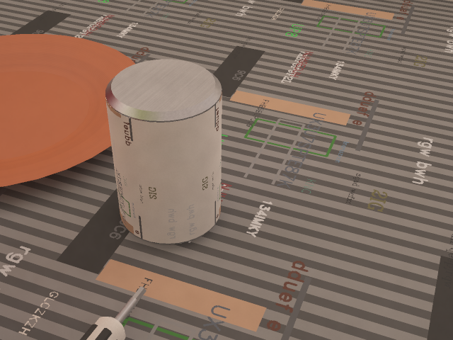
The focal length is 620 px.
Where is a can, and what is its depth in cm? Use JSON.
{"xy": [166, 149], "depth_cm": 37.9}
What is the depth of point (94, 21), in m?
0.722
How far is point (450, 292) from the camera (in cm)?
40.2
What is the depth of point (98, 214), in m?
0.458
